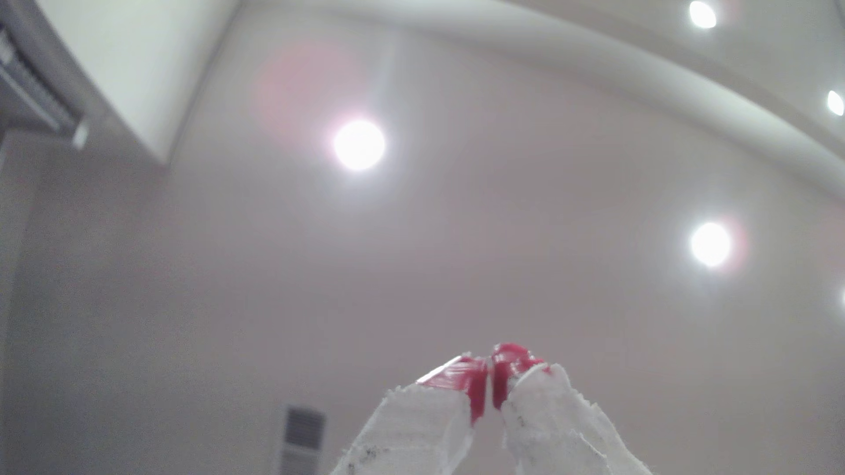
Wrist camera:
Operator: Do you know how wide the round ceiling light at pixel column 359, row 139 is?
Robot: Around 11.5 centimetres across.
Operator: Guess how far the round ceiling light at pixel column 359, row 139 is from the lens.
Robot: It's roughly 118.3 centimetres from the lens.
